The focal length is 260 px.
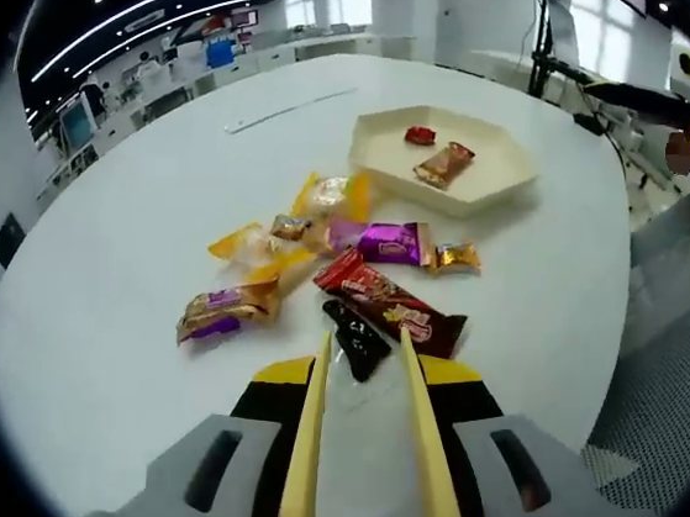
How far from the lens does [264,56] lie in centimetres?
170.4

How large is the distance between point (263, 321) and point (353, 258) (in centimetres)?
7.2

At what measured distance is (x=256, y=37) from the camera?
244.2 cm

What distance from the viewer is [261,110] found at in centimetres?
45.2

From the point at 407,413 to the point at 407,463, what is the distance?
0.030m

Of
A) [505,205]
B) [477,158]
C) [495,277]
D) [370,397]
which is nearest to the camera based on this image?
[370,397]

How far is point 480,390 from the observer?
0.071 metres

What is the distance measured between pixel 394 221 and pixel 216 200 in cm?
19.5

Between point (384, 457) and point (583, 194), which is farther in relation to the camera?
point (583, 194)

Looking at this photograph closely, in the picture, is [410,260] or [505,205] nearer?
[410,260]

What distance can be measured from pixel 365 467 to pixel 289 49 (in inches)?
105.62

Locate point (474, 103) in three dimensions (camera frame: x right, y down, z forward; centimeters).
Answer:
(26.1, -31.8, 41.6)

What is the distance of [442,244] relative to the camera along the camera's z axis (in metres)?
0.182

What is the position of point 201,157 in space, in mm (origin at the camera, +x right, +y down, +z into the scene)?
(-230, -156, 346)

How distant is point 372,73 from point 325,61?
0.391m

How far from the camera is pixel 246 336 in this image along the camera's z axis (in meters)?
0.162

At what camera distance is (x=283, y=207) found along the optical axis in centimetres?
24.0

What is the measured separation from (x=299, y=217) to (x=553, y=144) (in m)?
0.428

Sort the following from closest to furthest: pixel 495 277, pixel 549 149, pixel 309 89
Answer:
pixel 495 277 → pixel 549 149 → pixel 309 89

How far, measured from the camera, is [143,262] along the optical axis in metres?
0.215

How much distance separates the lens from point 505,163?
0.250 metres

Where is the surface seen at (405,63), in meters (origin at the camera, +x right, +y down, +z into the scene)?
(0.200, -0.680, 0.706)

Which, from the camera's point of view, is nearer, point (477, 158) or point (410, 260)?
point (410, 260)
